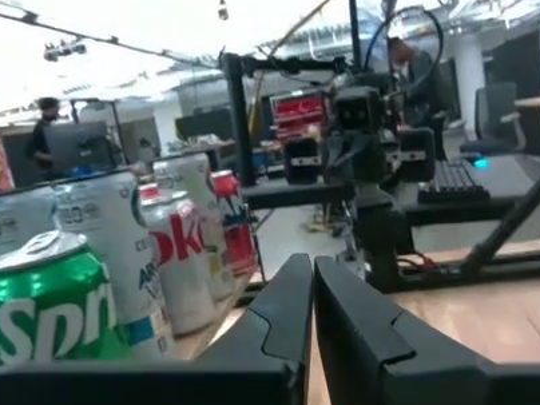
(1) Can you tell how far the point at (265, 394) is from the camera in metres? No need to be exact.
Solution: 0.03m.
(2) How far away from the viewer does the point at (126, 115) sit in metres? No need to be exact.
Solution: 5.09m.
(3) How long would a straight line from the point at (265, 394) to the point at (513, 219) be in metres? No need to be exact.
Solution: 0.76m.
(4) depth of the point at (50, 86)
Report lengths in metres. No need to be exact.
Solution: 4.95m.
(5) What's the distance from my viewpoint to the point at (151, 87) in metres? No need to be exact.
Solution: 5.16m.
